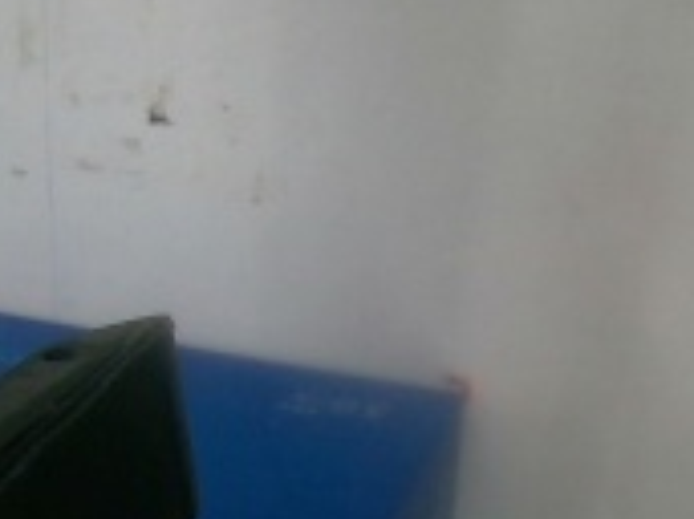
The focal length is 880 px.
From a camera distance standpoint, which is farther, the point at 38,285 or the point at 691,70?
the point at 38,285

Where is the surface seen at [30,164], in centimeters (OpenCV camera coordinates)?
(-10.6, -3.2, 33.7)

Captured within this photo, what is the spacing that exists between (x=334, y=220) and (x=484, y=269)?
5.3 centimetres

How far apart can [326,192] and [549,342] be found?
9.0 cm

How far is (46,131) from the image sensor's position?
332 millimetres

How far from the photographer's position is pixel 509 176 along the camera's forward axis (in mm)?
282

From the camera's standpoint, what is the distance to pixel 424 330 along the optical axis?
0.994 ft

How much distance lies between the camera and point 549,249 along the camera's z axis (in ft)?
0.928

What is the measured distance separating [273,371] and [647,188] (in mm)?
141

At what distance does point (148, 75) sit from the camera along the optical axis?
1.035 feet

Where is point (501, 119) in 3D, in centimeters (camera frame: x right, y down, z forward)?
(4.9, -4.5, 28.0)

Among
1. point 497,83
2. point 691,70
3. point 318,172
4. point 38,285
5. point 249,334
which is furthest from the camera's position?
point 38,285

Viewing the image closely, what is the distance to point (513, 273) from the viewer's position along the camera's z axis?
0.289m

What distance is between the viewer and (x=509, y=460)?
303 mm

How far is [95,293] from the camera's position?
34.1 cm

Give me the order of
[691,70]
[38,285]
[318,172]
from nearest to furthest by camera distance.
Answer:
[691,70], [318,172], [38,285]

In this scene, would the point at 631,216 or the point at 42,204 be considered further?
the point at 42,204

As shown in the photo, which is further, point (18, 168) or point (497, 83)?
point (18, 168)

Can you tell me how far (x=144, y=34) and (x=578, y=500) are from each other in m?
0.215

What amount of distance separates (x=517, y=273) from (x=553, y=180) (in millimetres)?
33

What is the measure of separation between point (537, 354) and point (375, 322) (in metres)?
0.057

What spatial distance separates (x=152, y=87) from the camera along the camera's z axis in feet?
1.036

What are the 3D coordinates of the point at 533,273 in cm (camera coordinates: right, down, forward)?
(6.2, 0.4, 28.6)
